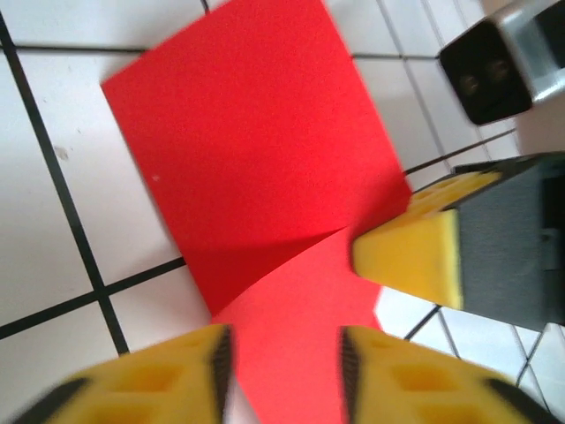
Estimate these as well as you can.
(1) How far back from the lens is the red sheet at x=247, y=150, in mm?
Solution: 142 millimetres.
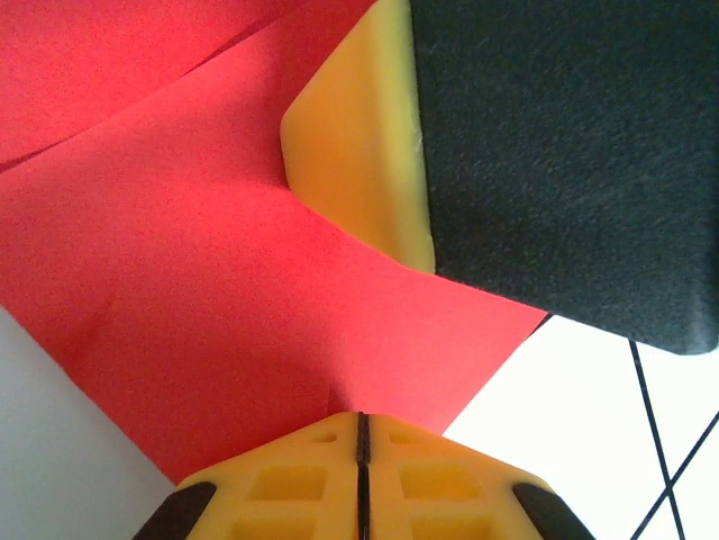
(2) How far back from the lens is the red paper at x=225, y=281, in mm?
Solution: 83 millimetres.
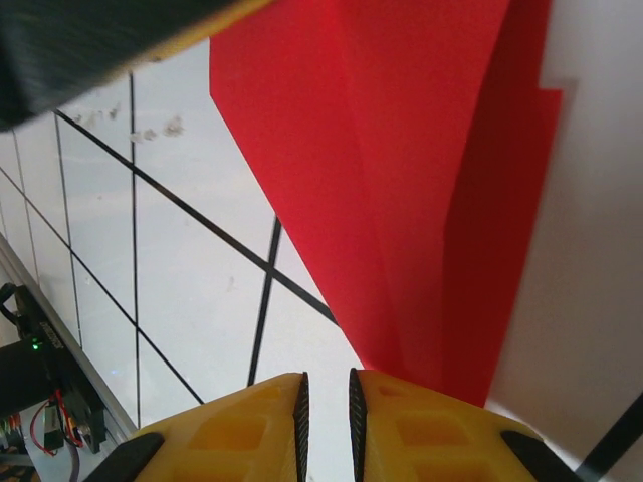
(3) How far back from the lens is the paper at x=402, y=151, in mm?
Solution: 91 millimetres.
